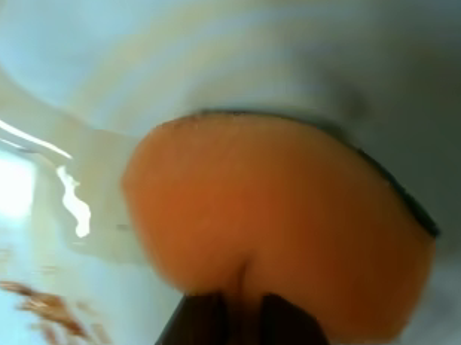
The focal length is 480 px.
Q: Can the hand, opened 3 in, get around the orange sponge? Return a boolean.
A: true
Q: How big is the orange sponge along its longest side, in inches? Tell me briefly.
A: 2.7 in.
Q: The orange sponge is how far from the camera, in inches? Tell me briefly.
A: Approximately 3.5 in.
